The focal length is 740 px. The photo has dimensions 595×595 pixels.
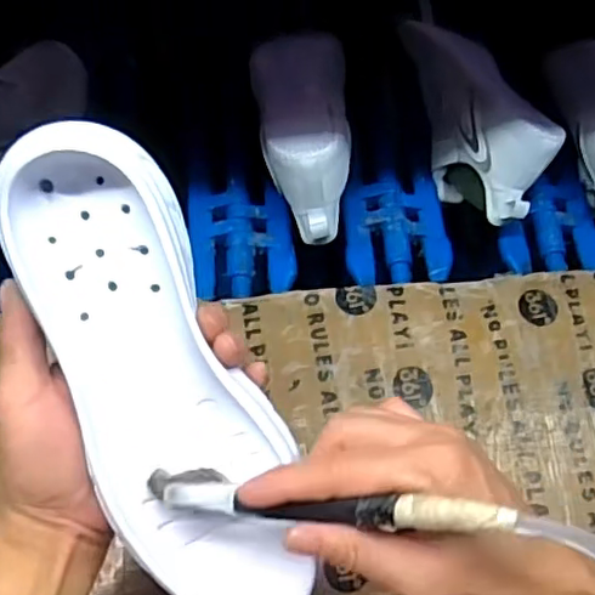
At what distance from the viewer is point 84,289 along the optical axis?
37.8cm

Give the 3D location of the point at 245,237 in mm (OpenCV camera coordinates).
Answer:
(-45, -53, 667)

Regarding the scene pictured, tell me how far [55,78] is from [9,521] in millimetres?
464

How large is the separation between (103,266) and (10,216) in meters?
0.05

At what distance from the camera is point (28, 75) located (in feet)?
2.29

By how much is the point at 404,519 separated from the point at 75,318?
0.19 metres

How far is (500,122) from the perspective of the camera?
1.991ft

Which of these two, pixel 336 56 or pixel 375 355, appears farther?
pixel 336 56

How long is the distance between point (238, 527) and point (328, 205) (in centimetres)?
30.6

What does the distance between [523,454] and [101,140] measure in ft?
1.21

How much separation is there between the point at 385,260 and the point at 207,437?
316mm

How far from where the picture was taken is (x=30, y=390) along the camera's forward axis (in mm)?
370

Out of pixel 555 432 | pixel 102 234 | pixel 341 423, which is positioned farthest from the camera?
pixel 555 432

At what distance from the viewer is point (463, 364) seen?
56.5cm

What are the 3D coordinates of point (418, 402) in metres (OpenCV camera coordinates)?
(0.092, 0.080, 0.554)

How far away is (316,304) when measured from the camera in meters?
0.60

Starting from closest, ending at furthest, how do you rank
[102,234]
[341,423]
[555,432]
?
1. [341,423]
2. [102,234]
3. [555,432]

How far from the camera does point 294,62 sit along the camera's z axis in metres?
0.70

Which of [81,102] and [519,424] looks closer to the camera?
[519,424]

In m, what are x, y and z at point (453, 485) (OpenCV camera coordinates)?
(0.065, 0.078, 0.301)

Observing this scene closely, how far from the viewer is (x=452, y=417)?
54.8cm

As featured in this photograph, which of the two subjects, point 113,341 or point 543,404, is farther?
point 543,404

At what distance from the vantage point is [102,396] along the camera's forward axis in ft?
1.23
